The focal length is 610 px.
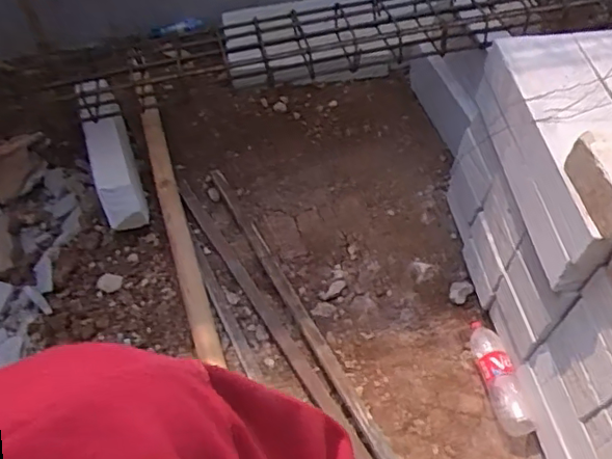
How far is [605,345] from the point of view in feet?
3.97

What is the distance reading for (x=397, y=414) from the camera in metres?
1.55

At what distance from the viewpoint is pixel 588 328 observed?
1.26m

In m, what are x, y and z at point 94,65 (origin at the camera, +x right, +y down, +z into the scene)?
(-0.596, -0.460, 1.715)

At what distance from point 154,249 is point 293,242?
40.8cm

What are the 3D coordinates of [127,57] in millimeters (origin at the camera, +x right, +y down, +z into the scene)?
(-511, -492, 1746)

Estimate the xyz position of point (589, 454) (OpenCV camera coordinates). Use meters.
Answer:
(0.614, 0.487, 1.320)

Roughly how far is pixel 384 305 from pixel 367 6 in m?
0.88

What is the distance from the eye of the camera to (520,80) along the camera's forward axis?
1329mm

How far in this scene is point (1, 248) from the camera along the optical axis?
1.78 metres

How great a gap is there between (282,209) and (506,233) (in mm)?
722

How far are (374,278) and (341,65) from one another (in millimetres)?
633

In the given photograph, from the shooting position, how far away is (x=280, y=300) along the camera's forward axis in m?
1.71

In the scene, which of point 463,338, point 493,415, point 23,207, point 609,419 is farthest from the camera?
point 23,207

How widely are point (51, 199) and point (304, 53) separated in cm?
93.4

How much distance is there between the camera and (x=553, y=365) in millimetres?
1408

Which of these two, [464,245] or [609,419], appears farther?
[464,245]

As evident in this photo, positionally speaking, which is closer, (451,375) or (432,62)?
(451,375)

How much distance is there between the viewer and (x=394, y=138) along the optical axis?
2157mm

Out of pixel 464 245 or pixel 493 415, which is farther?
pixel 464 245

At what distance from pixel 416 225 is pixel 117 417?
172.4 cm

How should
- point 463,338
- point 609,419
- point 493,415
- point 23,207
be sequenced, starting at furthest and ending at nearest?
point 23,207, point 463,338, point 493,415, point 609,419

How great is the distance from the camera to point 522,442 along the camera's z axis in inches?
58.68
